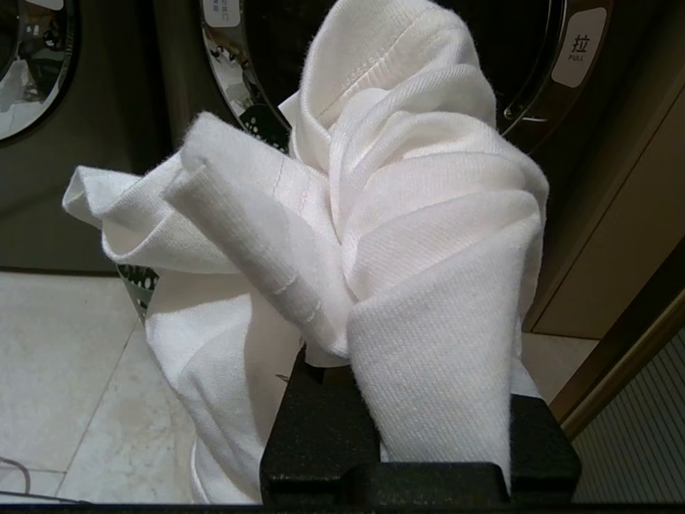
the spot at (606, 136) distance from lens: 74 cm
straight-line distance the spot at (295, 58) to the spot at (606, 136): 51 cm
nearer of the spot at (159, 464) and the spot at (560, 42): the spot at (560, 42)
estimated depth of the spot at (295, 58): 63 cm
